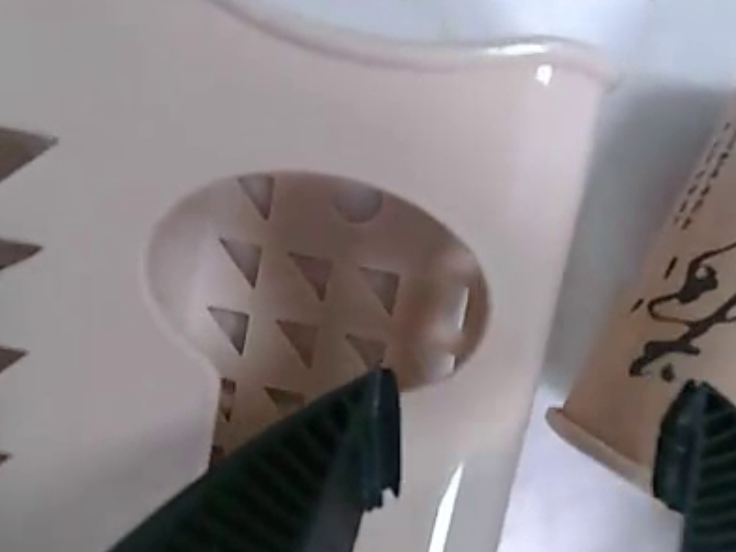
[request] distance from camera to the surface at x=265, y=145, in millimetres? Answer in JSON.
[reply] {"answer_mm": 131}
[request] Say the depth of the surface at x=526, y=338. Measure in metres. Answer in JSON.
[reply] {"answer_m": 0.139}
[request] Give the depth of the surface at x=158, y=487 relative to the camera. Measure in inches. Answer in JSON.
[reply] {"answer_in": 5.6}
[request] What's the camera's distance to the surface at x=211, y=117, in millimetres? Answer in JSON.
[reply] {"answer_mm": 130}
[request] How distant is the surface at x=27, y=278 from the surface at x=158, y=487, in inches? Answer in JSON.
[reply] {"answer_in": 1.5}
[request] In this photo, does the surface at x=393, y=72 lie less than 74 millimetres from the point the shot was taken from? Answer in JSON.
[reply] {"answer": false}
